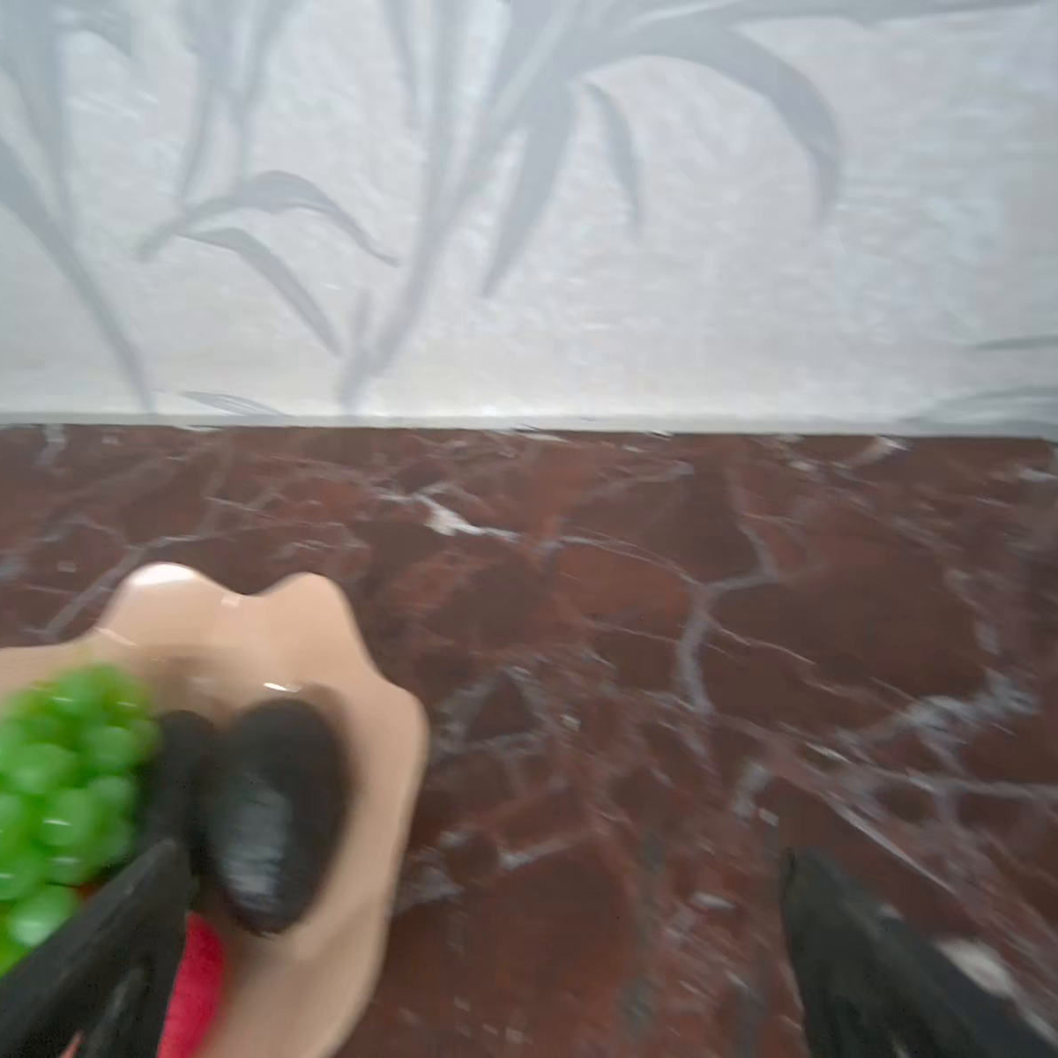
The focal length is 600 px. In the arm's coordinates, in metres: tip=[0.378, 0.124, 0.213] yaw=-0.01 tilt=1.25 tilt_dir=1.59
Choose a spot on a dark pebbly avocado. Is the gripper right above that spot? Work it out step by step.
Dark pebbly avocado: at (276, 799)
Going straight down, the gripper lands at: (521, 1049)
Gap right in the image ≈ -0.094 m
Gap up in the image ≈ 0.071 m
Image right, in the arm's axes = (cos(yaw), sin(yaw)) = (cos(-0.01), sin(-0.01)) = (1.000, -0.010)
Image up, in the arm's axes = (-sin(yaw), cos(yaw)) = (0.010, 1.000)
Move = gap right × image right + gap up × image up = -0.094 × (1.000, -0.010) + 0.071 × (0.010, 1.000) = (-0.093, 0.072) m
Goal = tip + move = (0.378, 0.124) + (-0.093, 0.072) = (0.285, 0.196) m
Distance to move = √((-0.093)² + 0.072²) = 0.118 m
Lined up (within 0.02 m)? 0.118 ≥ 0.02, so no
